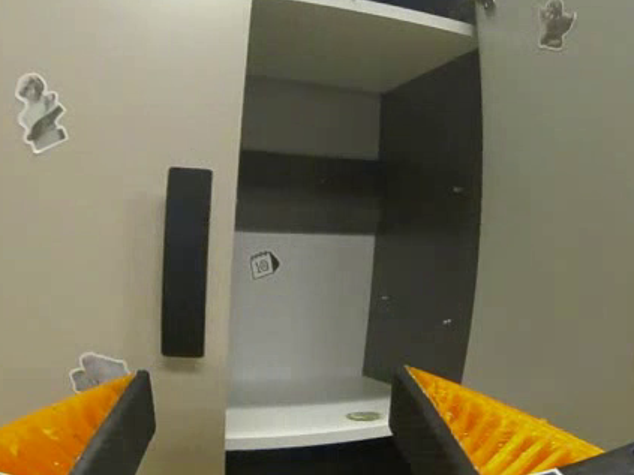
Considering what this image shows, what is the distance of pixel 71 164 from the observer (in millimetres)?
291

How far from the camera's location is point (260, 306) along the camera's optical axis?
0.672m

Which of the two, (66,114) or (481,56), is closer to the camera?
(66,114)

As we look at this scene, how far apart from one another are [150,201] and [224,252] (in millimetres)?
66

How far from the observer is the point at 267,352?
687mm

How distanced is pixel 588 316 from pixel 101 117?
368mm

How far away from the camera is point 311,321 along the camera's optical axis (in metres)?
0.697

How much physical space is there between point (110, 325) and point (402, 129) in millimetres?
442

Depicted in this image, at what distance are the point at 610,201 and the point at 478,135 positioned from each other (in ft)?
0.600

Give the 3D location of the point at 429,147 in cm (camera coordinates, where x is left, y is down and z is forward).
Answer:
(-13.0, -11.4, 52.7)

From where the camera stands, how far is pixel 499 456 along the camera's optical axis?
0.323 ft

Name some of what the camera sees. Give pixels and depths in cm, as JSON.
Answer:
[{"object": "dark vertical handle", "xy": [185, 259], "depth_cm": 29.5}]

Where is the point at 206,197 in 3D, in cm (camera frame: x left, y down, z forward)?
(7.0, -2.8, 29.5)

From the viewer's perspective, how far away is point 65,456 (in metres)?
0.094

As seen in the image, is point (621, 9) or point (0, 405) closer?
point (621, 9)

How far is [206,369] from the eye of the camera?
1.105ft

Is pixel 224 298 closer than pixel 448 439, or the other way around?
pixel 448 439

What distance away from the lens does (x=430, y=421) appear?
0.121 meters
